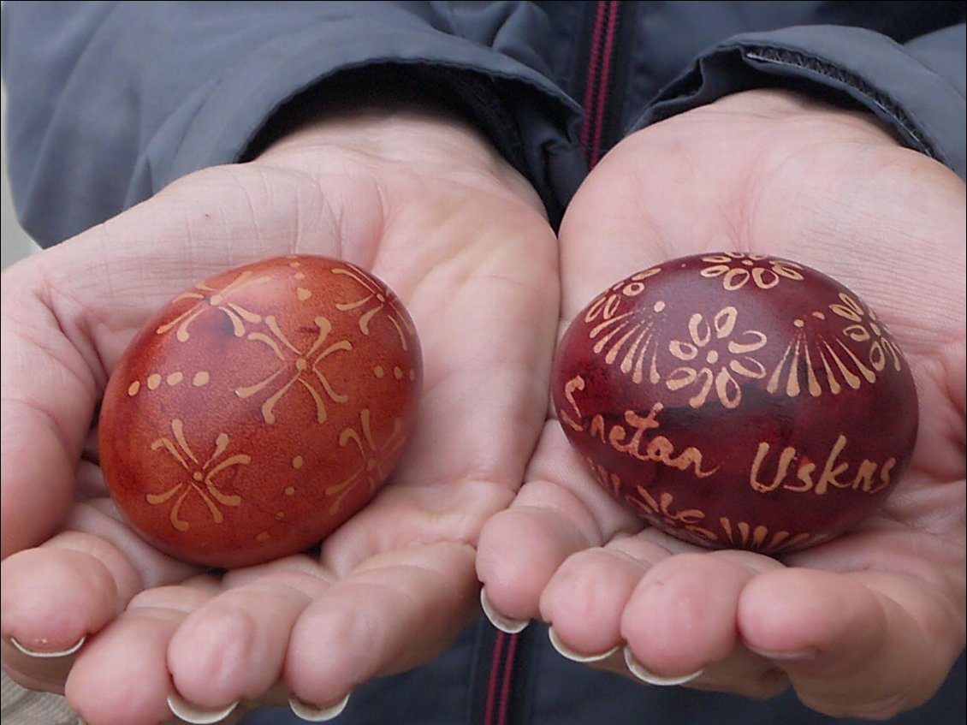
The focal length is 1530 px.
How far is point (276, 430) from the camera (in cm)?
23.8
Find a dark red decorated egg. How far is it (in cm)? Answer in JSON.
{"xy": [738, 401], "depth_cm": 23.4}
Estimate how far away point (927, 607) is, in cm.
22.0
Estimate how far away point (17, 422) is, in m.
0.230
